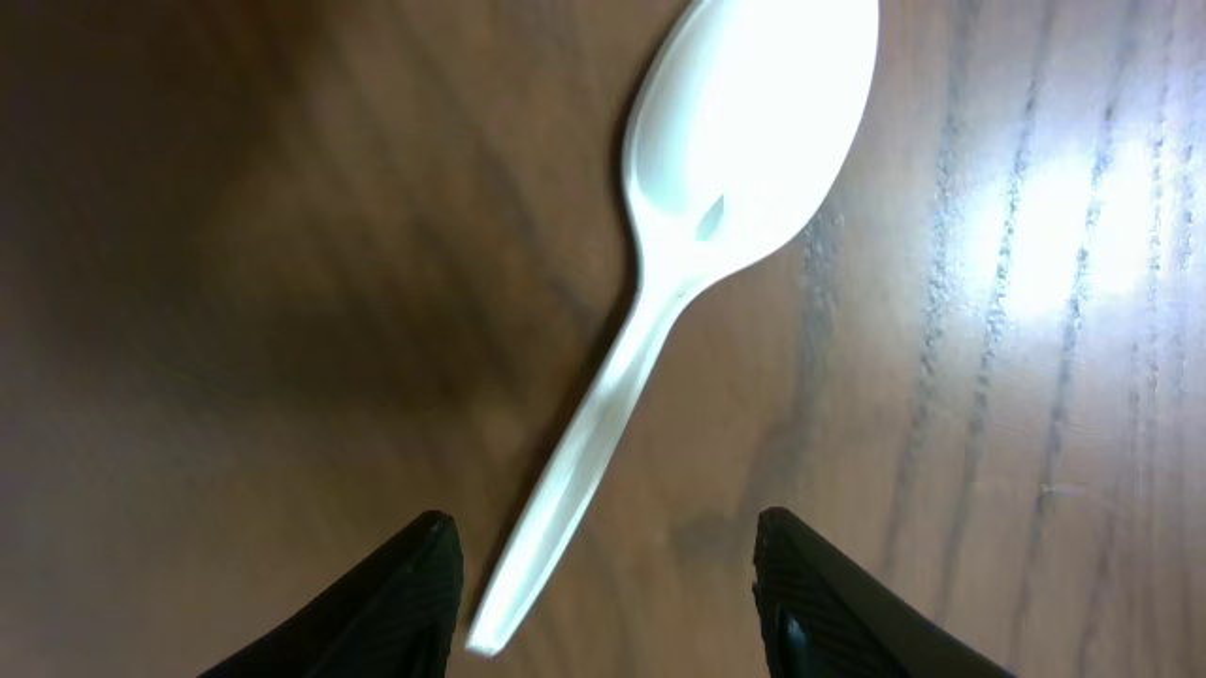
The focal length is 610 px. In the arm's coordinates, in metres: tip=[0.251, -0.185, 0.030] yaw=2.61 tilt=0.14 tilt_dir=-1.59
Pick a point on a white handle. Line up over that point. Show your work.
White handle: at (558, 501)
Where the gripper would land: (610, 437)
Gap right in the picture ≈ -0.011 m
Gap up in the picture ≈ -0.016 m
Picture right, in the arm's axes = (cos(yaw), sin(yaw)) = (cos(2.61), sin(2.61)) = (-0.862, 0.507)
Picture up, in the arm's axes = (-sin(yaw), cos(yaw)) = (-0.507, -0.862)
Move = gap right · picture right + gap up · picture up = -0.011 · (-0.862, 0.507) + (-0.016) · (-0.507, -0.862) = (0.018, 0.008) m
Target = tip + move = (0.251, -0.185) + (0.018, 0.008) = (0.269, -0.177) m
Length of the move = √(0.018² + 0.008²) = 0.01970 m
Lined up before moving (within 0.02 m)? 0.01970 < 0.02, so yes
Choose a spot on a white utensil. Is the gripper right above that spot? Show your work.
White utensil: at (747, 112)
Where the gripper would land: (610, 437)
Gap right in the picture ≈ 0.023 m
Gap up in the picture ≈ 0.067 m
Picture right, in the arm's axes = (cos(yaw), sin(yaw)) = (cos(2.61), sin(2.61)) = (-0.862, 0.507)
Picture up, in the arm's axes = (-sin(yaw), cos(yaw)) = (-0.507, -0.862)
Move = gap right · picture right + gap up · picture up = 0.023 · (-0.862, 0.507) + 0.067 · (-0.507, -0.862) = (-0.054, -0.046) m
Target = tip + move = (0.251, -0.185) + (-0.054, -0.046) = (0.197, -0.231) m
Length of the move = √((-0.054)² + (-0.046)²) = 0.071 m
Lined up (within 0.02 m)? 0.071 ≥ 0.02, so no
